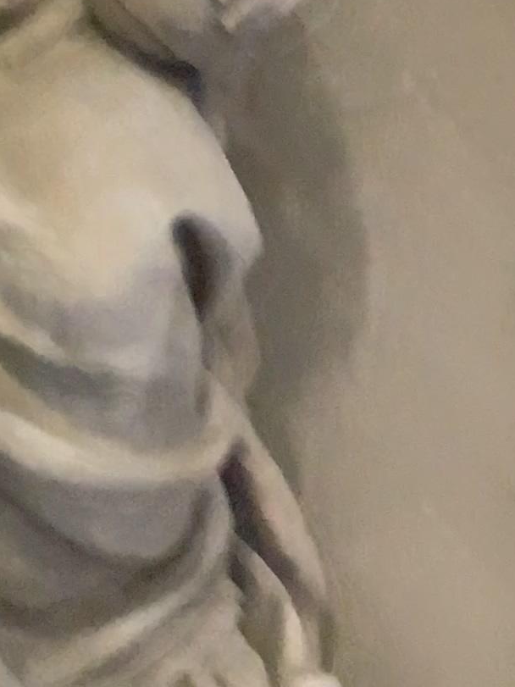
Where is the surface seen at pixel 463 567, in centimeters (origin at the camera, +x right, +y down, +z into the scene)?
(42, 46, 280)

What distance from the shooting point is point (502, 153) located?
280cm

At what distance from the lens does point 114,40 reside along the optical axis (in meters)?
2.08

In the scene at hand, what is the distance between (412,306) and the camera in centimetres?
288

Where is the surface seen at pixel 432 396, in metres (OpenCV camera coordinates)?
(0.36, 0.11, 2.85)

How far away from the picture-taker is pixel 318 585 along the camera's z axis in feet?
8.95

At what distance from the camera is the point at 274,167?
301 cm

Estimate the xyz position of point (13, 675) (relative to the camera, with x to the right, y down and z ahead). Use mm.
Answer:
(-367, 498, 2062)

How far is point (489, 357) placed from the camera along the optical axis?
9.17 ft

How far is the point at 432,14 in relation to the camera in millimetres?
2899

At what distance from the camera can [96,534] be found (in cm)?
211

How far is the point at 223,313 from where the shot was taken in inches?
93.1
